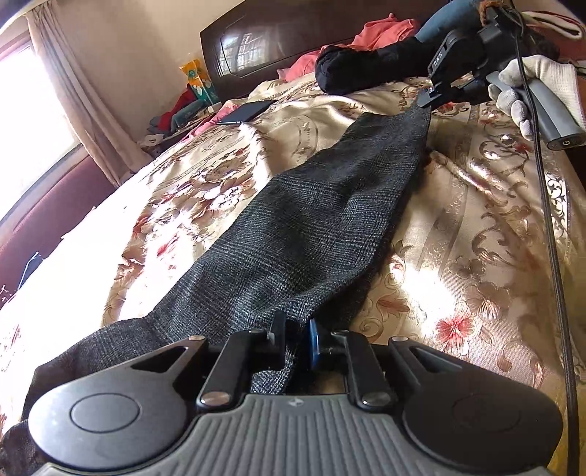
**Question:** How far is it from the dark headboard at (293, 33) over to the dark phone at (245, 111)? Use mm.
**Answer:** 495 mm

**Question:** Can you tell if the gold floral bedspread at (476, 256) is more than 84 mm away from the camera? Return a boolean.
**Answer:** true

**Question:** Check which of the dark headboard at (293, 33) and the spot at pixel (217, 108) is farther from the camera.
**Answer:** the spot at pixel (217, 108)

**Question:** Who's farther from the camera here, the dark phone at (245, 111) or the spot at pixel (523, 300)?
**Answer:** the dark phone at (245, 111)

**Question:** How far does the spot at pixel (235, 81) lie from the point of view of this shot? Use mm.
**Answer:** 1295 mm

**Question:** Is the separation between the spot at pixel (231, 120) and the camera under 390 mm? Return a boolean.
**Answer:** false

